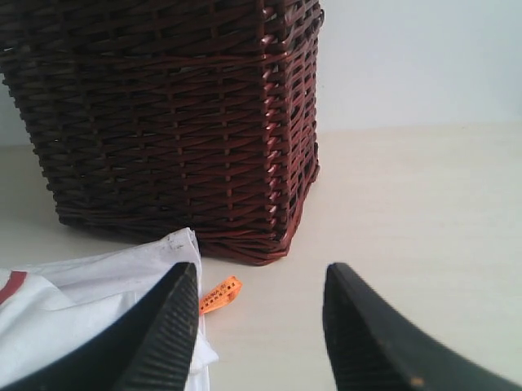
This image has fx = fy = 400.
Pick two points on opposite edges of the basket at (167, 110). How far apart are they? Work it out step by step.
True size: about 30.4 cm
Edge pixels: (28, 132), (314, 132)
Size in pixels = 314 - 28 = 286 px
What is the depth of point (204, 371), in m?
0.310
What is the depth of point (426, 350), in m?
0.074
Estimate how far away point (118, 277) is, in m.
0.380
